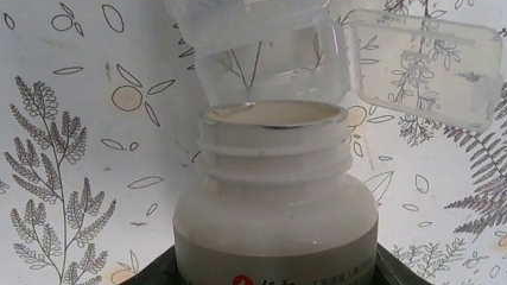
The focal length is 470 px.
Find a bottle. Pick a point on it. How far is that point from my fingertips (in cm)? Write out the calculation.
Where the fingertips would meet: pixel (279, 247), depth: about 14.9 cm
Bottle: pixel (274, 229), depth: about 9.5 cm
Ahead = object depth - fingertip depth = 9.5 - 14.9 = -5.4 cm
Right of the fingertips: about -0.1 cm
Down from the fingertips: about -1.0 cm
Distance = sqrt(ahead^2 + right^2 + down^2) = sqrt((-5.4)^2 + (-0.1)^2 + (-1.0)^2) = 5.5 cm
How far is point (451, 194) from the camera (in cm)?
20.3
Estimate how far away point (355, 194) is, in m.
0.106
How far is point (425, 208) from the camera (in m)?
0.206
